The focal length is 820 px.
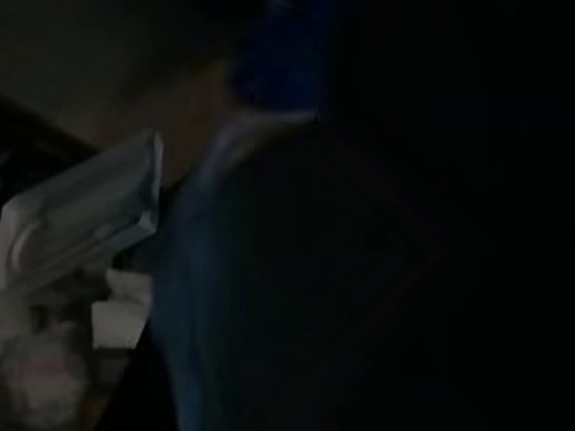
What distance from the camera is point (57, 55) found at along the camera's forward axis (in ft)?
2.602

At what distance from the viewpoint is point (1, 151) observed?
0.693 meters

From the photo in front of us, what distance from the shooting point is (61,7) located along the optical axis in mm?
815

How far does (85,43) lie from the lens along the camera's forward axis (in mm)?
797

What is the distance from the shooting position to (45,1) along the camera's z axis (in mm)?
821

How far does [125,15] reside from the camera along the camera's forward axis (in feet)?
2.632
